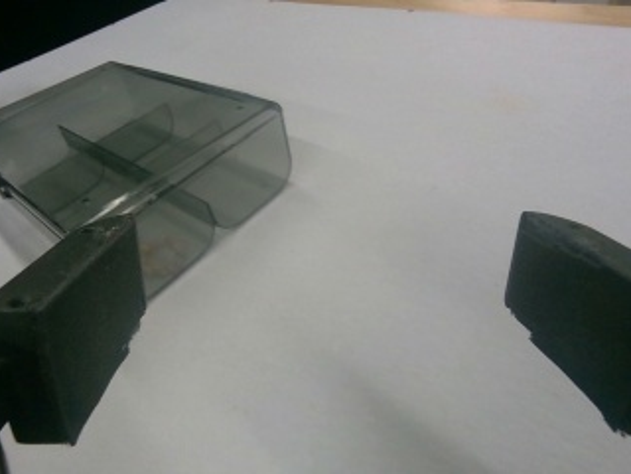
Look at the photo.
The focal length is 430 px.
[request] What depth does the camera see the spot at pixel (596, 135) at in m? Digits only.
[reply] 0.245
[request] What depth does the camera see the spot at pixel (537, 168) at in m? Digits only.
[reply] 0.232
[request] What depth does the camera see the spot at pixel (125, 253) at in m? Digits only.
[reply] 0.086
[request] What depth does the camera see the spot at pixel (588, 239) at in m? Digits only.
[reply] 0.081
[request] What depth does the camera see the spot at pixel (103, 368) at in m? Digits only.
[reply] 0.077
[request] What depth does the camera see the spot at pixel (606, 208) at in m? Digits only.
[reply] 0.205
[request] The spot at pixel (596, 135) and the spot at pixel (480, 186): distance in m? Digits only.
[reply] 0.079
[request] what depth is the spot at pixel (480, 186) at
Answer in m. Digits only.
[reply] 0.228
